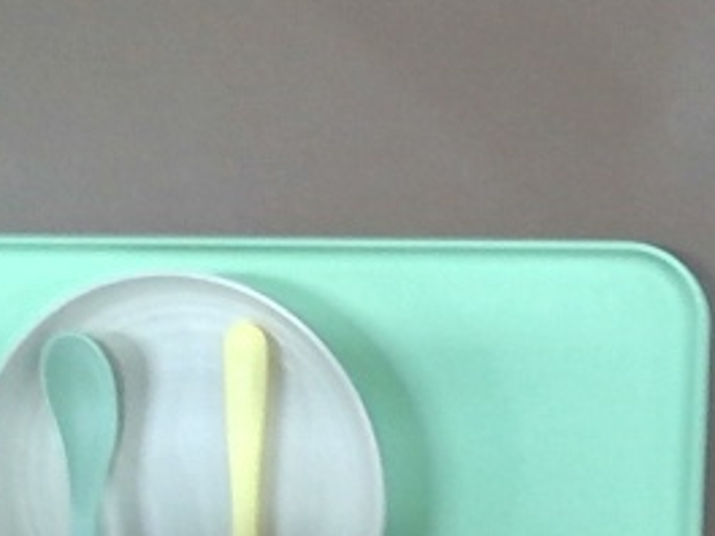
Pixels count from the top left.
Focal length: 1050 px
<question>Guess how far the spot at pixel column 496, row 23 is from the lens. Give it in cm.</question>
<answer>46.7 centimetres.</answer>
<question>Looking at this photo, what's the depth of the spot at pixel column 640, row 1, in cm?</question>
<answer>Depth: 44.8 centimetres.</answer>
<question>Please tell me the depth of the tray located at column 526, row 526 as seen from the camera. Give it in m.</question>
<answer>Estimated at 0.454 metres.</answer>
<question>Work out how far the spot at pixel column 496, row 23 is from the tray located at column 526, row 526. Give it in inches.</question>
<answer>That's roughly 8.7 inches.</answer>
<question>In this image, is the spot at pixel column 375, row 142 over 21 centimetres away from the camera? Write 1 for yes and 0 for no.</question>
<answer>1</answer>
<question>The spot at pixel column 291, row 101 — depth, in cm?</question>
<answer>Approximately 49.5 centimetres.</answer>
